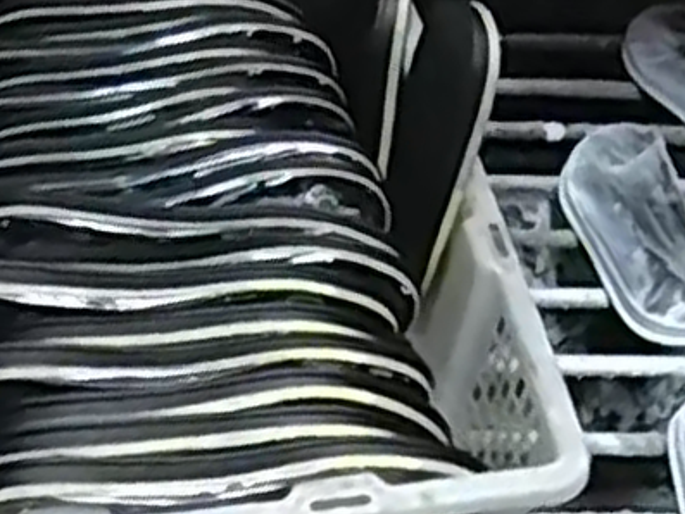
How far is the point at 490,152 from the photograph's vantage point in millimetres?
1006

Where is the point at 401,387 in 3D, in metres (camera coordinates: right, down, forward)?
(0.029, 0.064, 0.589)

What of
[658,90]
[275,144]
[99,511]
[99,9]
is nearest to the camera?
[99,511]

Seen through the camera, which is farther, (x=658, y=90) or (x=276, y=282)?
(x=658, y=90)

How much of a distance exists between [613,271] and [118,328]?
0.458 m

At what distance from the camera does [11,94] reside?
695 millimetres

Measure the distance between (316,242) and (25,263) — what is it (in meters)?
0.148

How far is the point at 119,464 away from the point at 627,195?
0.563m

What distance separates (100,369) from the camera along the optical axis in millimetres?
549

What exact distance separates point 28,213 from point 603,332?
24.17 inches

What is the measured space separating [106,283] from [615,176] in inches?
20.50

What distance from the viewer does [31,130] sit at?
67.1cm

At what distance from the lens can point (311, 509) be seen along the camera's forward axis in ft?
1.676

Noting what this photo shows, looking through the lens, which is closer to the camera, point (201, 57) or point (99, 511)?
point (99, 511)

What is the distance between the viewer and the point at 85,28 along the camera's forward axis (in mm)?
732

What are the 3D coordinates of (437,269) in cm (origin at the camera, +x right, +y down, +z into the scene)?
(5.4, 0.7, 68.7)

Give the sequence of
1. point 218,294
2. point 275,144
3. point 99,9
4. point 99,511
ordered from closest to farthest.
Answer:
1. point 99,511
2. point 218,294
3. point 275,144
4. point 99,9

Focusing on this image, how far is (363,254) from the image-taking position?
0.621 meters

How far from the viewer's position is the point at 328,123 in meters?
0.696

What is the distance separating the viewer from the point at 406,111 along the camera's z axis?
27.38 inches

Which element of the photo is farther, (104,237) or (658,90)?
(658,90)

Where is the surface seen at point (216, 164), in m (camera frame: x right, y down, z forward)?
(-0.068, -0.050, 0.651)
